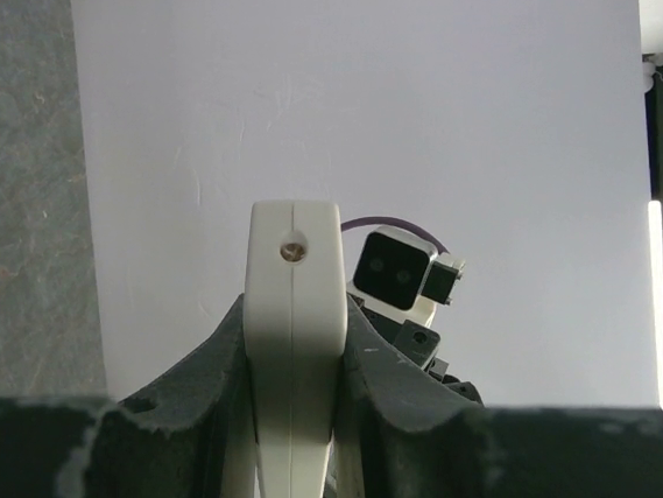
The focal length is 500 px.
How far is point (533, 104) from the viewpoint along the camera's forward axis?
0.851 meters

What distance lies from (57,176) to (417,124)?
55.2 centimetres

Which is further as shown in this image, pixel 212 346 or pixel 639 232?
pixel 639 232

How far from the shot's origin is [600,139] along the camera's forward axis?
0.865 m

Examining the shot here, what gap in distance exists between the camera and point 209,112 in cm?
80.4

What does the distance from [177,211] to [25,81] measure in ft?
0.967

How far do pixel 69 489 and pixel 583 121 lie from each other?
3.160ft

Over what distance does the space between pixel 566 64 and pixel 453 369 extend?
0.543 metres

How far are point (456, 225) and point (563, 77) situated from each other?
11.99 inches

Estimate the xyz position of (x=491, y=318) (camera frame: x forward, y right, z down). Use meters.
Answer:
(0.867, 0.268, 0.118)

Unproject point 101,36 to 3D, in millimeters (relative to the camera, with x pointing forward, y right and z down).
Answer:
(777, -368, -340)

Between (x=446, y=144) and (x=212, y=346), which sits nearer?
(x=212, y=346)

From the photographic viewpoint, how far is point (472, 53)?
837 mm

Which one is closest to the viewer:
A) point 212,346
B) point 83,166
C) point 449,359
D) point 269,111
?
point 212,346

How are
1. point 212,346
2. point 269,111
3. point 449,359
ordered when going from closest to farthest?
point 212,346
point 269,111
point 449,359

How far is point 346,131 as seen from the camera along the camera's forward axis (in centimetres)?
82.7

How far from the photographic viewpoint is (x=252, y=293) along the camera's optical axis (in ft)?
0.335

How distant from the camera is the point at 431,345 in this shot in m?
0.275

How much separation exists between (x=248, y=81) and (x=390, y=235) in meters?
0.580

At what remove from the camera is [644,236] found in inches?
34.73

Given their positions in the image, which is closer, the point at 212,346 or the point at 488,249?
the point at 212,346

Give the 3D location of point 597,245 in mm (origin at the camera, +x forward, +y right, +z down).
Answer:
(875, 448, -6)

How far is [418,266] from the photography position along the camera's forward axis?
30.9 centimetres
